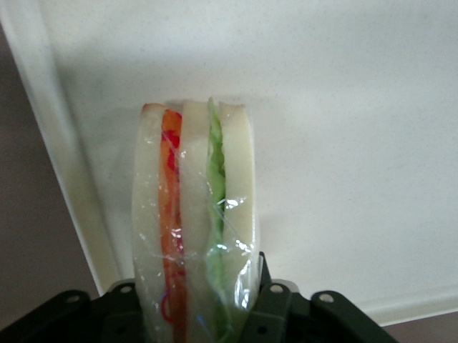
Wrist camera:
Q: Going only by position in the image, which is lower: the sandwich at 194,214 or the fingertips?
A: The fingertips
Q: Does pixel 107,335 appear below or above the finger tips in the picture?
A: Below
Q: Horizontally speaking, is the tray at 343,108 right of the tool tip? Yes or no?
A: Yes
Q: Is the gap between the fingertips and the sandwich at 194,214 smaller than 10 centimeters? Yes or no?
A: Yes
